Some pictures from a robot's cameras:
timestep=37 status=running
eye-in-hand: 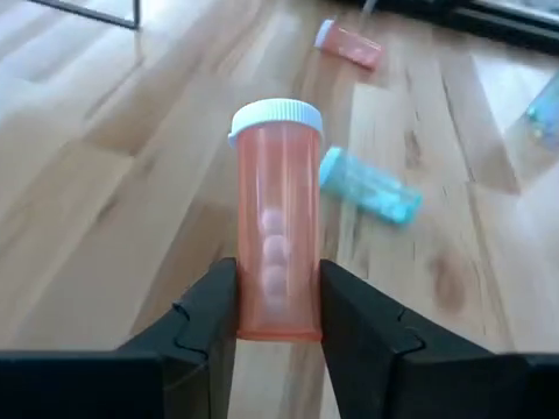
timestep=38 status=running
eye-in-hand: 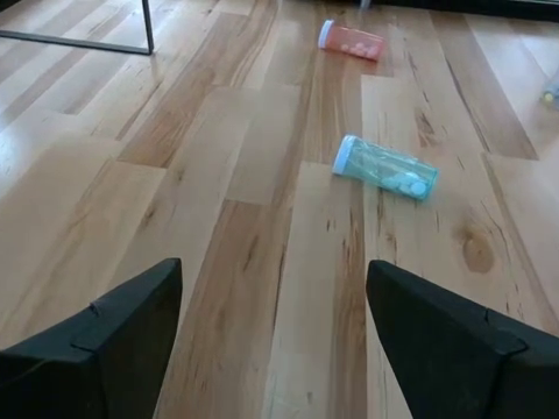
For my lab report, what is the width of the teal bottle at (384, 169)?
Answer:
2.5 centimeters.
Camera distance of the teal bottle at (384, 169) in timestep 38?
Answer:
24.2 centimeters.
